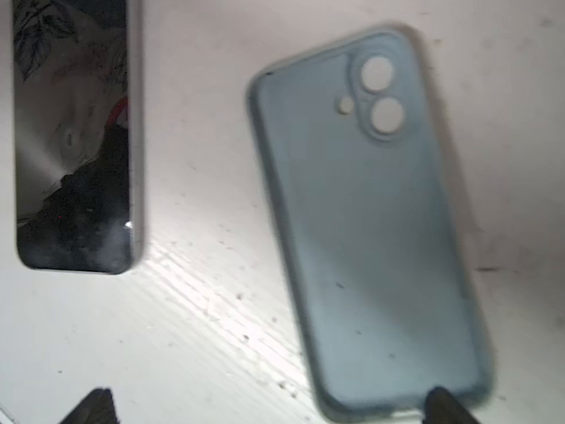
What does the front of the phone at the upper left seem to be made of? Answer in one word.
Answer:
Glass
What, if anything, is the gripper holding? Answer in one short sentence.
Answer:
The gripper doesn't appear to be holding anything.
To point the jaws dead-on at the black phone at (77, 115), how much should they move horizontally and vertically in the tool frame? A rough figure will do. Use a full sentence.
Answer:
In its own frame, the gripper should go toward the black phone at (77, 115) by 96 millimetres to the left and 28 millimetres up.
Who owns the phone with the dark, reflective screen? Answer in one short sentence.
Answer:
The photo can't tell us who owns the phone.
Compute the distance along the gripper's forward axis from the finger tips to the black phone at (77, 115). A rough figure will do. Use a full sentence.
Answer:
Only counting the approach direction, the black phone at (77, 115) is forward of the fingertip plane by 133 millimetres.
